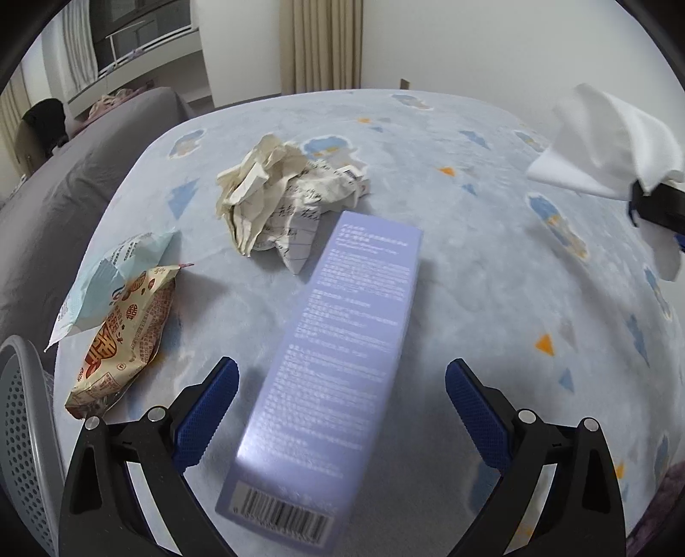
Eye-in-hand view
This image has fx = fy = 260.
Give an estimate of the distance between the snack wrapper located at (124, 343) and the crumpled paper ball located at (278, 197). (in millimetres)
117
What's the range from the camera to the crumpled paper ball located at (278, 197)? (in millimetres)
125
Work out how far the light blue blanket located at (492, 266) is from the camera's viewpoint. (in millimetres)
157
